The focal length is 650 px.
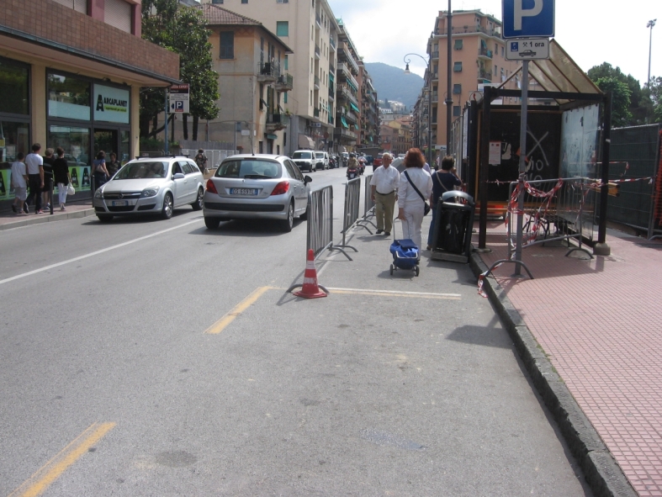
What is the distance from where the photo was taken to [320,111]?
75062 mm

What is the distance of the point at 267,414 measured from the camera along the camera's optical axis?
446 centimetres

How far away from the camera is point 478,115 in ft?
45.5

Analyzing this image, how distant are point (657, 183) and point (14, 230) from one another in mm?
13673

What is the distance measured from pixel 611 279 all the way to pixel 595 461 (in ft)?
18.8

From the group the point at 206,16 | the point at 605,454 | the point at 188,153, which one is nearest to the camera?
the point at 605,454

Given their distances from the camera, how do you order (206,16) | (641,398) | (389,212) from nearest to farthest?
(641,398), (389,212), (206,16)

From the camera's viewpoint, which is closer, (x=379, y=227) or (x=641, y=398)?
(x=641, y=398)

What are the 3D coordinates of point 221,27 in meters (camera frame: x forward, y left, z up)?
(50.72, 8.51, 17.21)

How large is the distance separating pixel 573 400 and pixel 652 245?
347 inches

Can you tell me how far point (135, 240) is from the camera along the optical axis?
13047mm

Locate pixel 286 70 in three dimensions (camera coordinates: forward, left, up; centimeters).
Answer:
(6281, 430, 1718)

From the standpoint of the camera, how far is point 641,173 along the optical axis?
14094 mm

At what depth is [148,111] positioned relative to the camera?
121 feet

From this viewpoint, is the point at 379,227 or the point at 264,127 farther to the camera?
the point at 264,127

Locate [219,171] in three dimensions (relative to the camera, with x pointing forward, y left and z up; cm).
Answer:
(1434, 244, 170)

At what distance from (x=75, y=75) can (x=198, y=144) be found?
2122cm

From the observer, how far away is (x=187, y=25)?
38.0 meters

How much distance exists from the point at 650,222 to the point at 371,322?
8.24 m

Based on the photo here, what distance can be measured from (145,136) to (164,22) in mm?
6714

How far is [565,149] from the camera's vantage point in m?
13.5

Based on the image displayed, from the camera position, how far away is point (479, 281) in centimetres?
916

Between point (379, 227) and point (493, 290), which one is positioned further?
point (379, 227)
